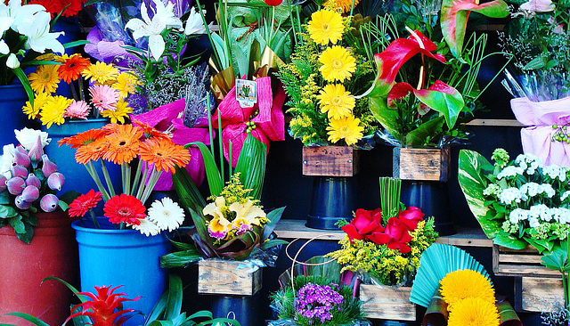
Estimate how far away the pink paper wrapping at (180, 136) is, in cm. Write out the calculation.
Edge pixels: (172, 101), (199, 186)
Actual size ≈ 28.4 cm
Size in the image = √((199 - 172)² + (186 - 101)²) = 89 px
Focal length ≈ 700 px
Depth = focal length × actual size / size in the image = 700 × 28.4 / 89 = 223.4 cm
